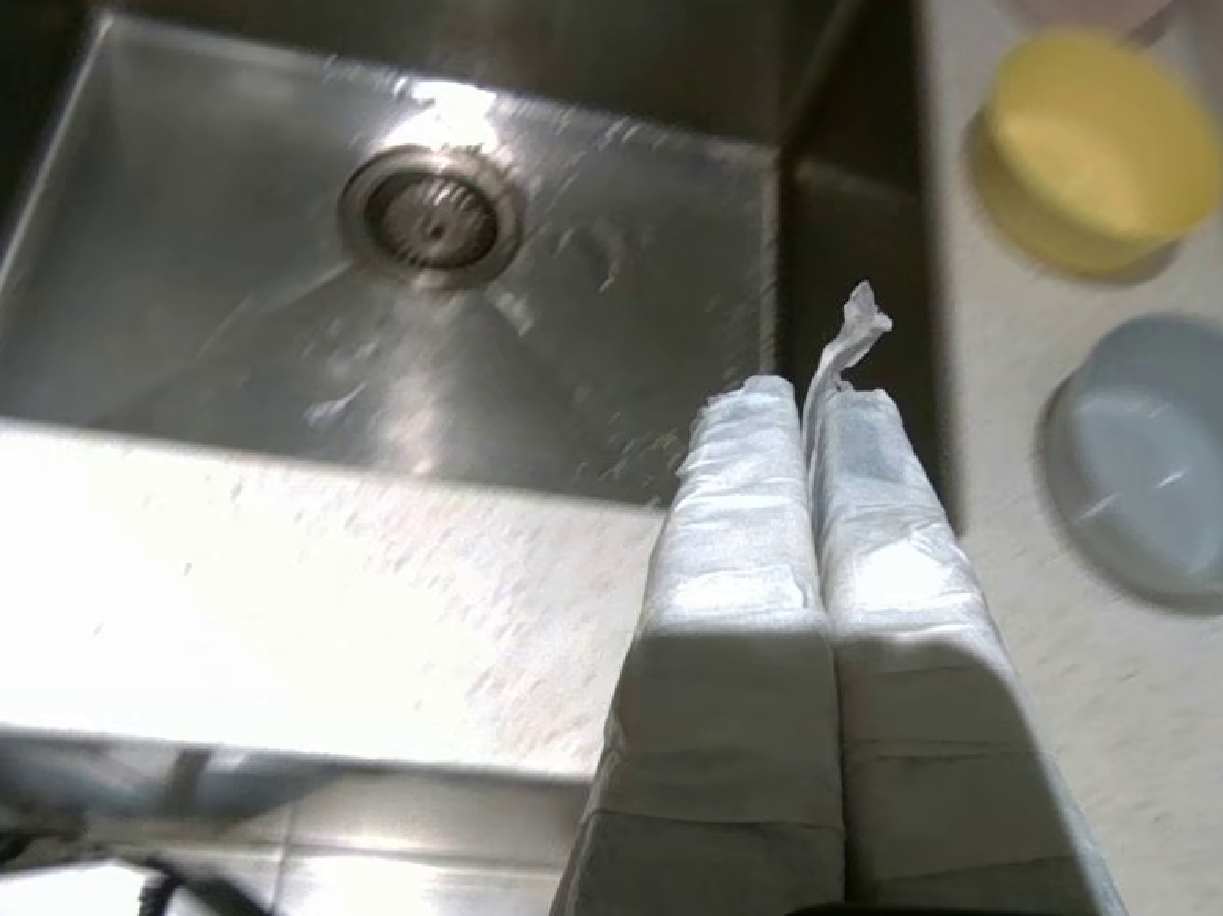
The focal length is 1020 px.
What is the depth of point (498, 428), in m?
0.62
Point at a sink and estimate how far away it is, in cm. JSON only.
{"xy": [350, 334], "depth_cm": 62.0}
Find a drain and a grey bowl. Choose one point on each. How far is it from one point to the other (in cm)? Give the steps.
Drain: at (428, 213), depth ~ 66.6 cm
Grey bowl: at (1186, 458), depth ~ 42.8 cm
Offset across the image ~ 41.9 cm
Depth offset = 66.6 - 42.8 = 23.8 cm
Straight-line distance = sqrt(offset across the image**2 + depth offset**2) = sqrt(41.9**2 + 23.8**2) = 48.2 cm
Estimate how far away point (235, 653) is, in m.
0.32
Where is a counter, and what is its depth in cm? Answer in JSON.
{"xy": [1186, 727], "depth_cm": 38.1}
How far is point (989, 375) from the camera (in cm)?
43.7
